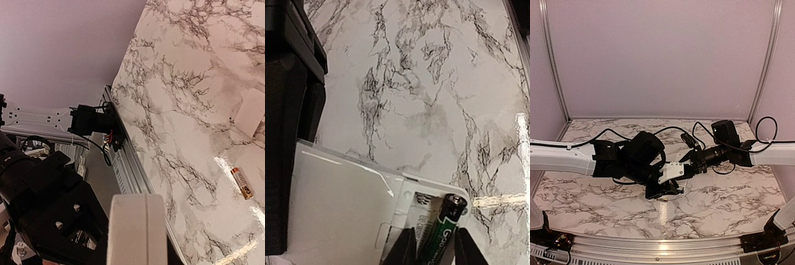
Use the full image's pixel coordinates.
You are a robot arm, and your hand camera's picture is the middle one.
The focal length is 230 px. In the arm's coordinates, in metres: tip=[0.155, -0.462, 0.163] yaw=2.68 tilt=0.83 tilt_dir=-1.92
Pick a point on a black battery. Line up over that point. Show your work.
Black battery: pixel (442, 230)
Spot straight below the gripper: (435, 238)
Gap right in the image ≈ 0.004 m
Gap up in the image ≈ 0.004 m
Image right, in the arm's axes = (cos(yaw), sin(yaw)) = (cos(2.68), sin(2.68)) = (-0.895, 0.445)
Image up, in the arm's axes = (-sin(yaw), cos(yaw)) = (-0.445, -0.895)
Move = gap right × image right + gap up × image up = 0.004 × (-0.895, 0.445) + 0.004 × (-0.445, -0.895) = (-0.005, -0.002) m
Target = tip + move = (0.155, -0.462) + (-0.005, -0.002) = (0.150, -0.464) m
Length of the move = √((-0.005)² + (-0.002)²) = 0.005 m
Lined up already (within 0.02 m)? 0.005 < 0.02, so yes
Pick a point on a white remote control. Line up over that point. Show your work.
White remote control: pixel (340, 209)
Spot straight below the gripper: (435, 238)
Gap right in the image ≈ -0.034 m
Gap up in the image ≈ 0.012 m
Image right, in the arm's axes = (cos(yaw), sin(yaw)) = (cos(2.68), sin(2.68)) = (-0.895, 0.445)
Image up, in the arm's axes = (-sin(yaw), cos(yaw)) = (-0.445, -0.895)
Move = gap right × image right + gap up × image up = -0.034 × (-0.895, 0.445) + 0.012 × (-0.445, -0.895) = (0.025, -0.026) m
Target = tip + move = (0.155, -0.462) + (0.025, -0.026) = (0.180, -0.488) m
Length of the move = √(0.025² + (-0.026)²) = 0.036 m
Lined up already (within 0.02 m)? 0.036 ≥ 0.02, so no
